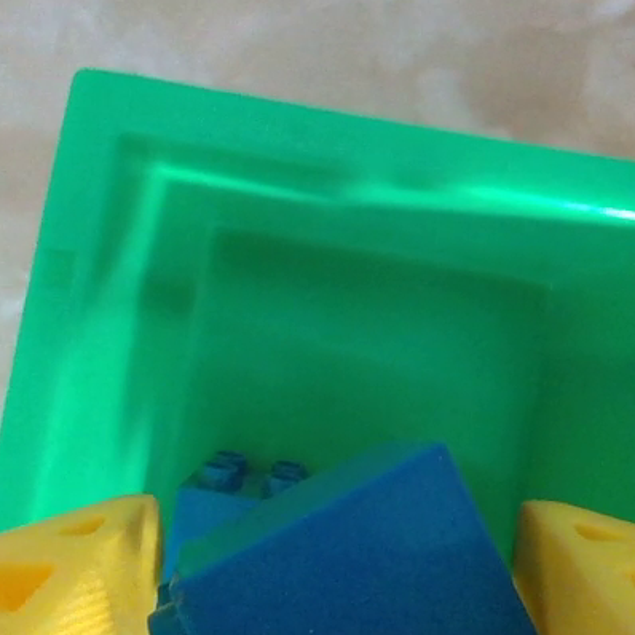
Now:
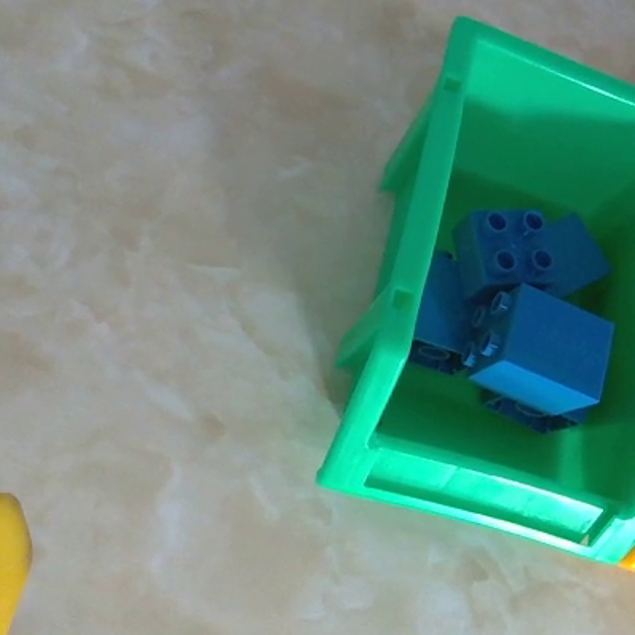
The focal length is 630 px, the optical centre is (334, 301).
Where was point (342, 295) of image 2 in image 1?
hidden
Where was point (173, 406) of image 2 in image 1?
out of view
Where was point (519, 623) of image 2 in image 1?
out of view
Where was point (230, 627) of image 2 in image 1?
out of view
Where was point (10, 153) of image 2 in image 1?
out of view
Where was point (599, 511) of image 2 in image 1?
out of view
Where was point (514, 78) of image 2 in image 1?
[248, 172]
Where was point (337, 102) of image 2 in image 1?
hidden
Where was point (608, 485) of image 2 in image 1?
out of view
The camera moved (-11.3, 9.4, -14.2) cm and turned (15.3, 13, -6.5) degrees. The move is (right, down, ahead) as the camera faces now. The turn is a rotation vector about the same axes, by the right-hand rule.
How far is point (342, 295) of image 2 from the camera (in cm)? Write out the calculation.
In image 1: hidden, so can't triangulate
Depth by eye ≈ 28.0 cm
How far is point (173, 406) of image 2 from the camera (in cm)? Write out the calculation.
In image 1: out of view, so can't triangulate
Depth by eye ≈ 24.8 cm
